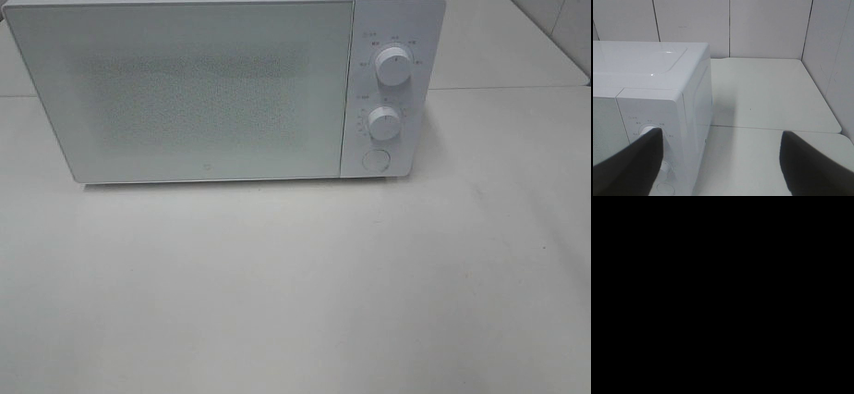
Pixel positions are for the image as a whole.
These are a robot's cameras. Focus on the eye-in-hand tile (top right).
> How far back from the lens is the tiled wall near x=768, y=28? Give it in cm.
Approximately 95 centimeters.
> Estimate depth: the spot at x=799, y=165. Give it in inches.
Approximately 4 inches.
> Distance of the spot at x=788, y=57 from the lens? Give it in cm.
Approximately 102 centimeters.
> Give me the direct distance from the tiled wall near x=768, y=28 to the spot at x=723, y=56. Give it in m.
Approximately 0.25 meters.
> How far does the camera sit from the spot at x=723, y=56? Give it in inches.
Approximately 41 inches.
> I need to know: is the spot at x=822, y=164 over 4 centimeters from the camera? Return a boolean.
True
